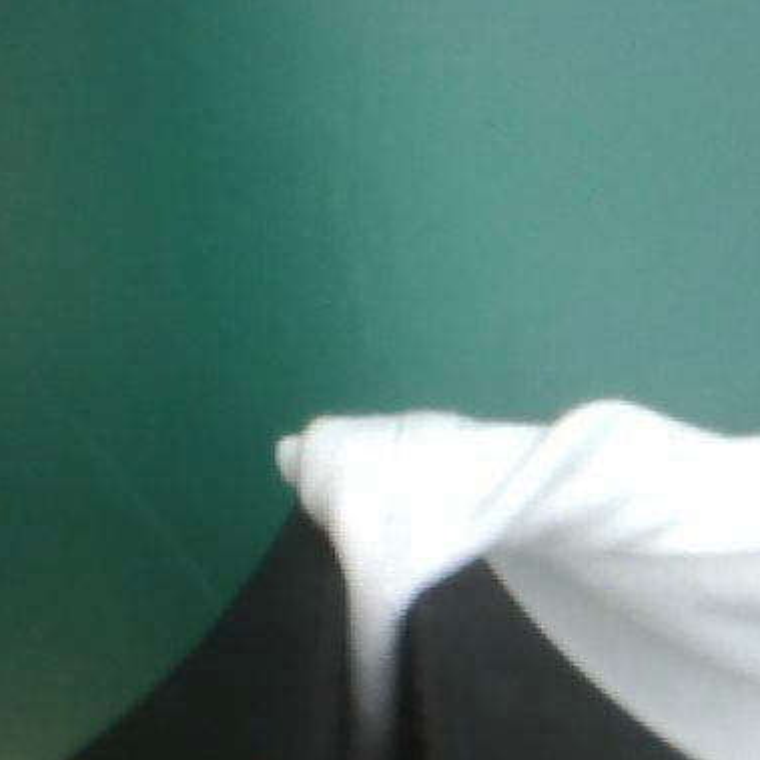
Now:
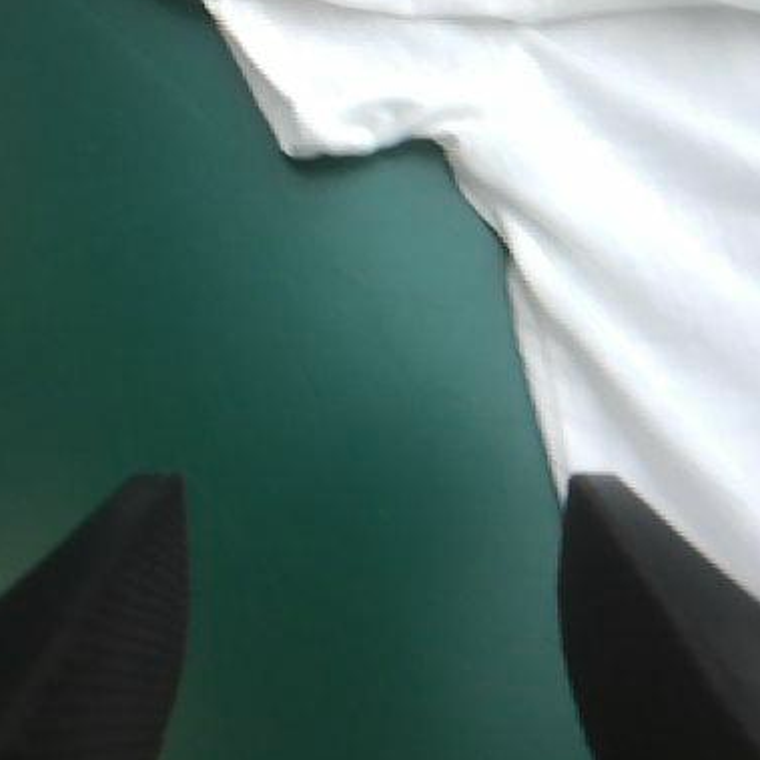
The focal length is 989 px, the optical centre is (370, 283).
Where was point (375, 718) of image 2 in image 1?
out of view
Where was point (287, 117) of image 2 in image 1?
out of view
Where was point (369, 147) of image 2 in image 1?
out of view
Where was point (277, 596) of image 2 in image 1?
out of view
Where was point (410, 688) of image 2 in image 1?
out of view
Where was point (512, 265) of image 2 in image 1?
out of view
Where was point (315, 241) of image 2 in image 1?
out of view
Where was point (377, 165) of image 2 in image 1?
out of view
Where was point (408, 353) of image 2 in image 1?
out of view
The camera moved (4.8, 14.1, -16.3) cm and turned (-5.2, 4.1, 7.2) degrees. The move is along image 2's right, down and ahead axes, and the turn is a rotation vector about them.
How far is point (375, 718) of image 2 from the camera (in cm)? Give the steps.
Match in image 1: out of view, so can't triangulate
Estimated depth ≈ 33.0 cm
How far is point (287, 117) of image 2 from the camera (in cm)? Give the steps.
Match in image 1: out of view, so can't triangulate
Estimated depth ≈ 35.9 cm
